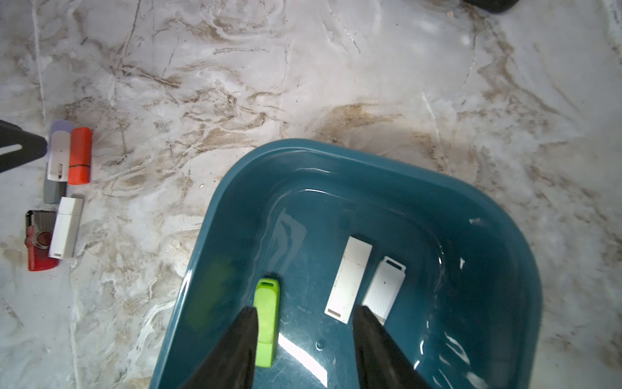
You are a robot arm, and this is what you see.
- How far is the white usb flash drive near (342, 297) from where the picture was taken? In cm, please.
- The depth is 15.8 cm.
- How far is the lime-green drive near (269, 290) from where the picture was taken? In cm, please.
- The depth is 16.6 cm.
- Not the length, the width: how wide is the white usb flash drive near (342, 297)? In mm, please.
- The white usb flash drive near (342, 297): about 18 mm.
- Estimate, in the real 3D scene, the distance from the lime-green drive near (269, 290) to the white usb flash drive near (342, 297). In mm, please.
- About 55 mm, straight-line.
